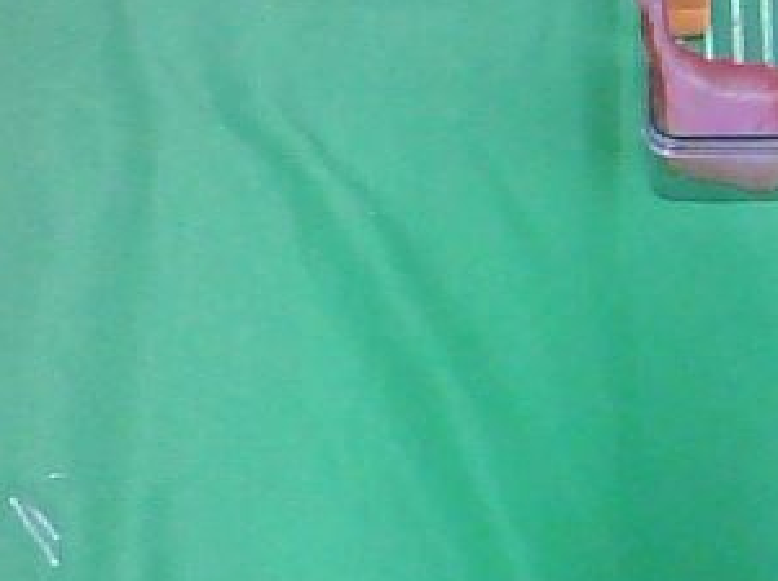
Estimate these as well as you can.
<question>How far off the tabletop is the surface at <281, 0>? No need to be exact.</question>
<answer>approx. 0 cm</answer>
